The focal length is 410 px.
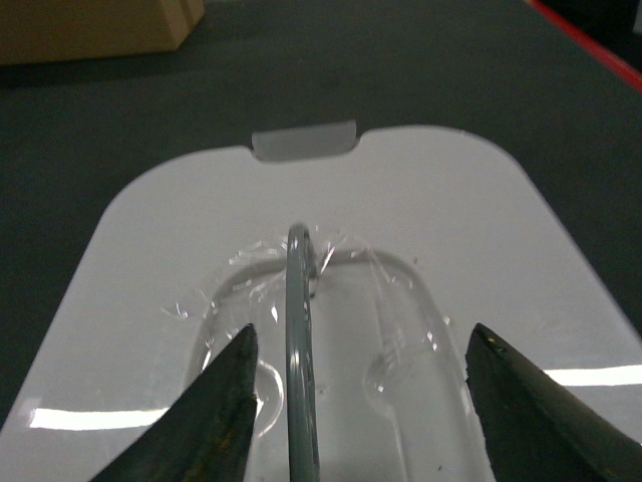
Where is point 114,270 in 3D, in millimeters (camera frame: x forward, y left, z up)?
(181, 97, -9)

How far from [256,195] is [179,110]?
1.825 feet

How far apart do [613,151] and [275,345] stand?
0.527 meters

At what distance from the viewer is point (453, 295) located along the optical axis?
15.7cm

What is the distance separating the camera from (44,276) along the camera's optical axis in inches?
16.35

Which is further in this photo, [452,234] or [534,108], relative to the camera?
[534,108]

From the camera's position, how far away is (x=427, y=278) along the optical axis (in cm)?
16.4

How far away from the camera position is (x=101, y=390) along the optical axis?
14.3cm

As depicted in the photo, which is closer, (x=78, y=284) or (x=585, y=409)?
(x=585, y=409)

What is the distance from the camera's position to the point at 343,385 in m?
0.140

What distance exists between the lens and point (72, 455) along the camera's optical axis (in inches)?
5.04

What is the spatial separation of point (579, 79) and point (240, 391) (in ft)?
2.458

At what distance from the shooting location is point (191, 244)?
0.188 meters

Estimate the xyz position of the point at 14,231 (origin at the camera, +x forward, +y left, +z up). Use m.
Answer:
(0.478, 0.375, 0.023)

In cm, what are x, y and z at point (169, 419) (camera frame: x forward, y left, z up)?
(7.0, 2.8, -2.9)

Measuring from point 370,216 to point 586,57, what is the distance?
659 millimetres

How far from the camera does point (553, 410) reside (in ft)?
0.228

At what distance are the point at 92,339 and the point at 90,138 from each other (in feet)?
1.948

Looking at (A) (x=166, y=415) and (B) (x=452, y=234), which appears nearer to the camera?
(A) (x=166, y=415)

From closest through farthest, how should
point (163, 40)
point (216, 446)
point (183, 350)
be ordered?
point (216, 446), point (183, 350), point (163, 40)

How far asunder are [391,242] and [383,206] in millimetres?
23

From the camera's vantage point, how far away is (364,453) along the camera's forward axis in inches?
4.85

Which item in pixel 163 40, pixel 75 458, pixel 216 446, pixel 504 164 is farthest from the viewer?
pixel 163 40
